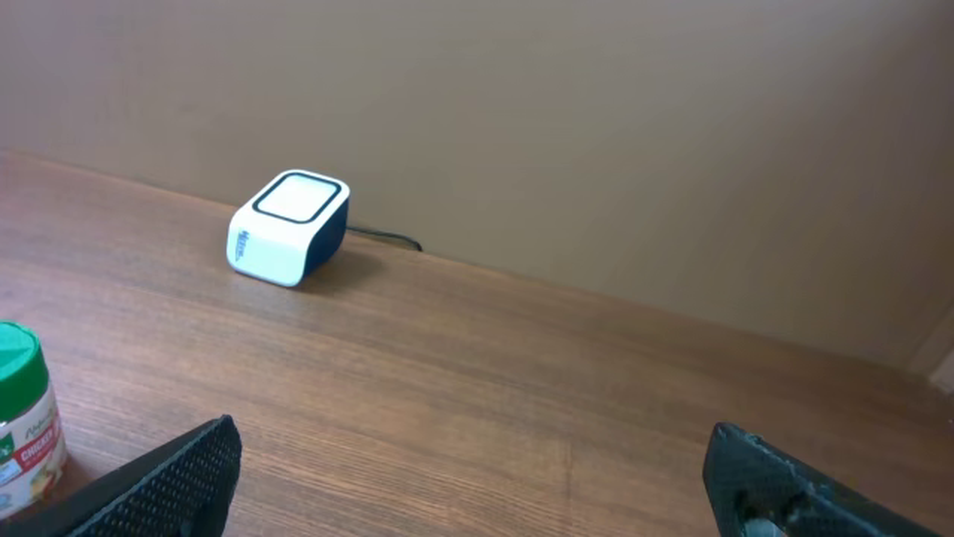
[INFO] lateral move to align with the jar at (x=32, y=431): left: 222 millimetres
[INFO] axial distance tip to the jar at (x=32, y=431): 111 millimetres
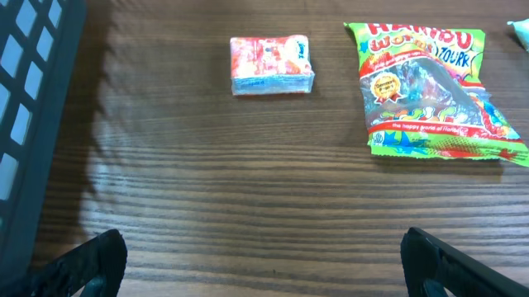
[INFO] lateral move to align with the colourful snack packet at (x=434, y=119): right: 135 millimetres
[INFO] axial distance tip to the colourful snack packet at (x=434, y=119): 131 millimetres
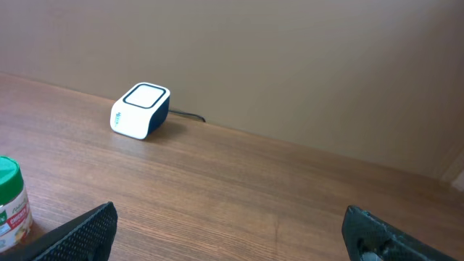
[INFO] lateral move to align with the jar at (x=15, y=210): left: 222 millimetres
[INFO] axial distance tip to the jar at (x=15, y=210): 111 millimetres
